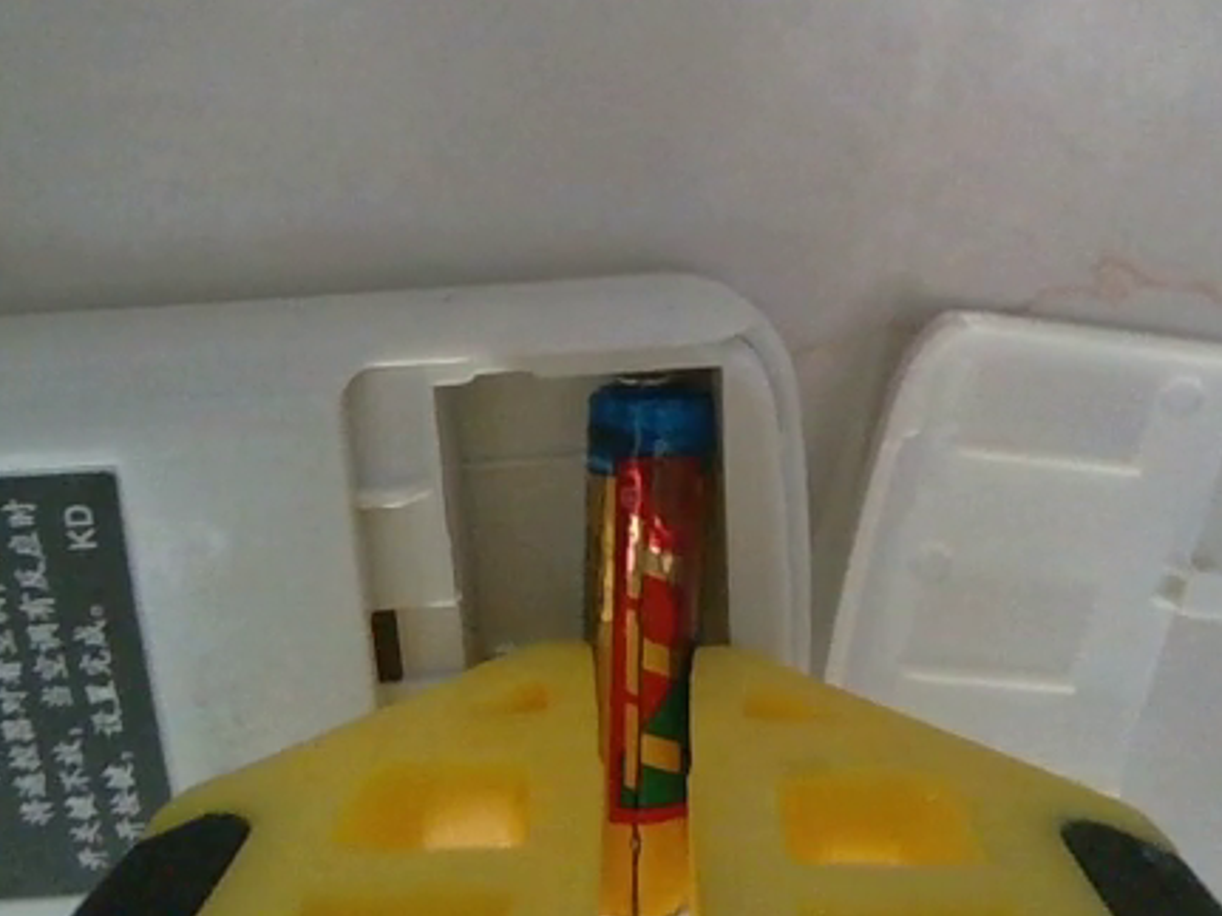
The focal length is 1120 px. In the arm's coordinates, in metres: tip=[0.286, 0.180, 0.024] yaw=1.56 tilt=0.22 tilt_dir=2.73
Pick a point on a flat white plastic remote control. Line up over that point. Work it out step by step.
Flat white plastic remote control: pixel (163, 412)
Going straight down, the gripper lands at: (654, 696)
Offset right in the image ≈ -0.037 m
Offset up in the image ≈ 0.028 m
Image right, in the arm's axes = (cos(yaw), sin(yaw)) = (cos(1.56), sin(1.56)) = (0.011, 1.000)
Image up, in the arm's axes = (-sin(yaw), cos(yaw)) = (-1.000, 0.011)
Move = offset right * image right + offset up * image up = -0.037 * (0.011, 1.000) + 0.028 * (-1.000, 0.011) = (-0.028, -0.037) m
New position = tip + move = (0.286, 0.180) + (-0.028, -0.037) = (0.258, 0.143) m
Distance to move = sqrt((-0.028)^2 + (-0.037)^2) = 0.046 m
Lined up already (within 0.02 m)? 0.046 >= 0.02, so no
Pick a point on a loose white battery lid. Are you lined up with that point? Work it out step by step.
Loose white battery lid: pixel (1027, 526)
Going straight down, the gripper lands at: (654, 696)
Offset right in the image ≈ 0.036 m
Offset up in the image ≈ 0.009 m
Image right, in the arm's axes = (cos(yaw), sin(yaw)) = (cos(1.56), sin(1.56)) = (0.011, 1.000)
Image up, in the arm's axes = (-sin(yaw), cos(yaw)) = (-1.000, 0.011)
Move = offset right * image right + offset up * image up = 0.036 * (0.011, 1.000) + 0.009 * (-1.000, 0.011) = (-0.009, 0.036) m
New position = tip + move = (0.286, 0.180) + (-0.009, 0.036) = (0.277, 0.216) m
Distance to move = sqrt((-0.009)^2 + 0.036^2) = 0.037 m
Lined up (within 0.02 m)? 0.037 >= 0.02, so no
